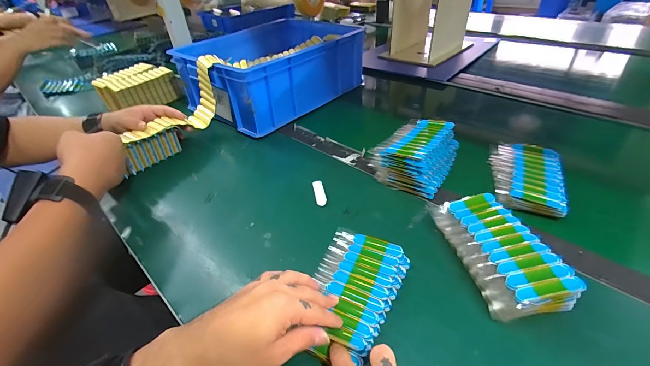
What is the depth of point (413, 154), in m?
0.504
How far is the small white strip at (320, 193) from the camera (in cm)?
49.3
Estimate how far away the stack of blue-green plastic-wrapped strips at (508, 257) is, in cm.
36.7
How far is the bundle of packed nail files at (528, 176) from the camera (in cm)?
48.0
